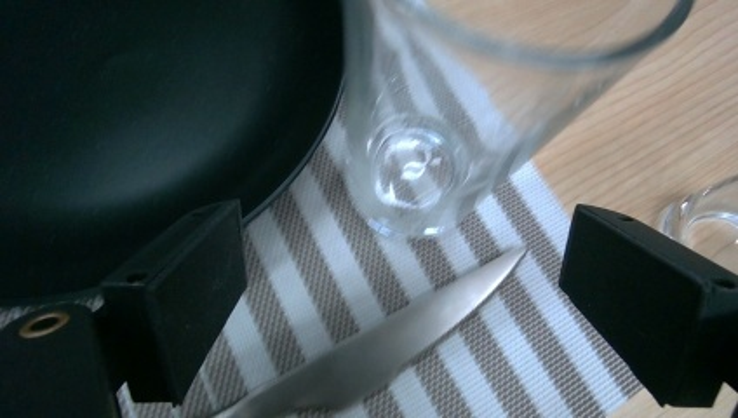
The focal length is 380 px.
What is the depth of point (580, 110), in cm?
18.9
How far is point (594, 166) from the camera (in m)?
0.180
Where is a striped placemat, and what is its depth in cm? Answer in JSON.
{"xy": [488, 349], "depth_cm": 14.8}
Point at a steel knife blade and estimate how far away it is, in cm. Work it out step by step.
Location: (409, 324)
Edge pixels: (367, 329), (395, 378)
Span in pixels = √((395 - 367)² + (378 - 329)²) = 56 px
Real span ≈ 2.0 cm
Distance = focal length · real span / span in pixels = 380 · 2.0 / 56 = 13.6 cm
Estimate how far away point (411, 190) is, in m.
0.167
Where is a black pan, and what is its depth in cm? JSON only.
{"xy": [148, 131], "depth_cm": 15.7}
